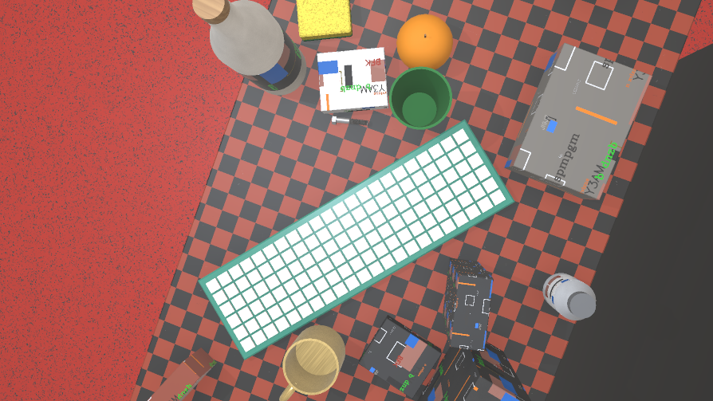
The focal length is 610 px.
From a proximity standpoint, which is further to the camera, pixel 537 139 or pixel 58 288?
pixel 58 288

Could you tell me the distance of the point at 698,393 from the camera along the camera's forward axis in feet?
2.693

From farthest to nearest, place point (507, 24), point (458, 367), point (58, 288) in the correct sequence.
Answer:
point (58, 288)
point (507, 24)
point (458, 367)

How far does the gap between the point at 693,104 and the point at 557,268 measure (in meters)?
0.603

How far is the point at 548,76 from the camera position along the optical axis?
766 mm

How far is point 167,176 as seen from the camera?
1.712 m

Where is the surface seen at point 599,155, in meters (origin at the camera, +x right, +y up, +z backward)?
(0.297, 0.055, -0.743)

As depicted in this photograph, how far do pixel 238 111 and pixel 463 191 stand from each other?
0.334 meters

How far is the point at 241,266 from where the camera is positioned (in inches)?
33.39

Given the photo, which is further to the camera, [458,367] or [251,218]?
[251,218]

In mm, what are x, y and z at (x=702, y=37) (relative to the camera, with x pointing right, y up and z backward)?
(897, 424, -1575)

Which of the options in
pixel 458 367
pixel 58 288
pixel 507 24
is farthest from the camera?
pixel 58 288

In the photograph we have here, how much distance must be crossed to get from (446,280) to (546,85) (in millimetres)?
289

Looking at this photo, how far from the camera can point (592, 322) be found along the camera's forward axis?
128.9cm

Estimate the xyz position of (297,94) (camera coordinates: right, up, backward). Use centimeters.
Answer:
(-8.2, 14.9, -85.0)

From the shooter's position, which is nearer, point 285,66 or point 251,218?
point 285,66

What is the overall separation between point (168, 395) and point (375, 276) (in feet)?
1.035

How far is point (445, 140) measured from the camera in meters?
0.816

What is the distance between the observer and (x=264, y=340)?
0.844 m

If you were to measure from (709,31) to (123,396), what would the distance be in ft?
6.166

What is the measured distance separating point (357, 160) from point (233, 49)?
268 millimetres

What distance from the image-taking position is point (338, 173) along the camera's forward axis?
2.780 feet

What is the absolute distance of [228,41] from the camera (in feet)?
2.043
